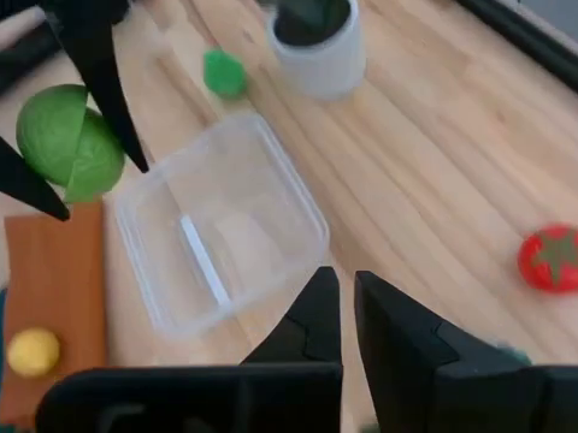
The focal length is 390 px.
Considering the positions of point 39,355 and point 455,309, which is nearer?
point 455,309

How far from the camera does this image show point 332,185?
400mm

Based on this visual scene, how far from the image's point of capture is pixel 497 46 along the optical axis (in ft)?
1.316

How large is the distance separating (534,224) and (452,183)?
0.255 ft

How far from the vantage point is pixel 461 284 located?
33.1cm

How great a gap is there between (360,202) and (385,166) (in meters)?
0.046

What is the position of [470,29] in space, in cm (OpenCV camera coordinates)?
(19.8, -20.4, 41.8)

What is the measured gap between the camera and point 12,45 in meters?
0.617

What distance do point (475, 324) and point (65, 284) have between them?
41.2cm

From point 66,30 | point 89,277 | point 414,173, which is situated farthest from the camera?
point 89,277

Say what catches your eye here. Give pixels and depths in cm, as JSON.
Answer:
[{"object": "potted plant", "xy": [314, 42], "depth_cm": 38.3}]

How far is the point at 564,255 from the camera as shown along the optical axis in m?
0.277

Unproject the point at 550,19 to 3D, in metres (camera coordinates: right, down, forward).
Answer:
(0.275, -0.207, 0.400)

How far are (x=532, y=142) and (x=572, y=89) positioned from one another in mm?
66

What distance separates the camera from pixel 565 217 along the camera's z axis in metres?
0.325

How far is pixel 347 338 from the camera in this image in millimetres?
67

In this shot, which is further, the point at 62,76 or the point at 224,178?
the point at 62,76

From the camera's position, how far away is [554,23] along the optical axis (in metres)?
0.394
